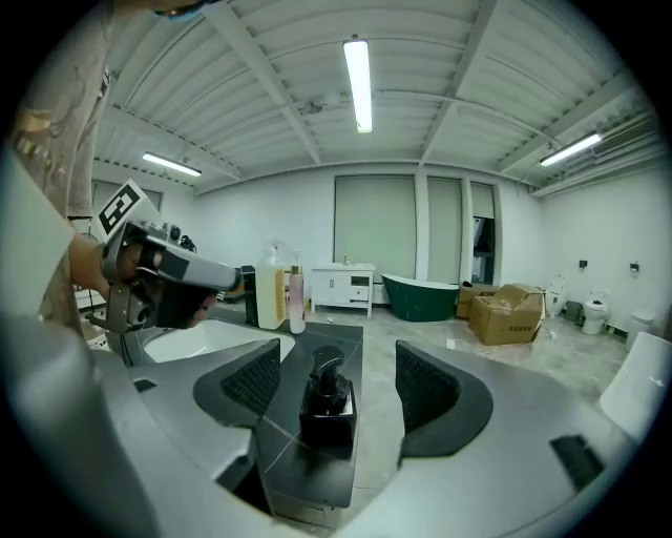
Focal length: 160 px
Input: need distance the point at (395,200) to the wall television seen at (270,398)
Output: No wall television in view.
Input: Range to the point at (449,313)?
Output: 6.7ft.
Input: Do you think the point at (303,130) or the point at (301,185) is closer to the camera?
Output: The point at (303,130).
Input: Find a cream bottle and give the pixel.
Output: (271,297)
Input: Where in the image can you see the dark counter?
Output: (347,342)
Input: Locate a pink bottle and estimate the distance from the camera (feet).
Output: (298,298), 1.5ft
